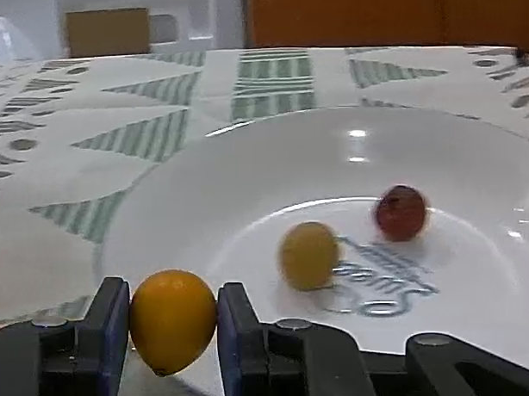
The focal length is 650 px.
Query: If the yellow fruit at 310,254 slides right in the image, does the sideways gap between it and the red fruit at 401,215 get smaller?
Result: yes
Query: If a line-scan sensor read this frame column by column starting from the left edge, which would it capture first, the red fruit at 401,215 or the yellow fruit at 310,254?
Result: the yellow fruit
